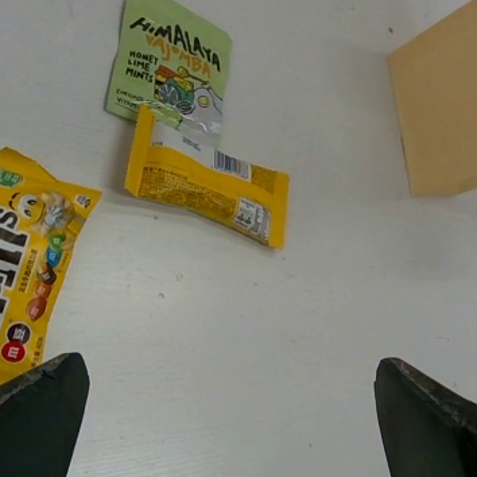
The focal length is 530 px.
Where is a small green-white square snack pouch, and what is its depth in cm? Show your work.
Position in the image: (171, 64)
Endpoints: (117, 51), (227, 73)
Size in pixels = sqrt((227 - 117)**2 + (73 - 51)**2) = 112 px
True size ~ 8.8 cm
Depth = focal length * true size / size in pixels = 530 * 8.8 / 112 = 41.6 cm
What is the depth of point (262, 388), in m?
0.414
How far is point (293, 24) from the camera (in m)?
0.473
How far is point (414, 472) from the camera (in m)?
0.114
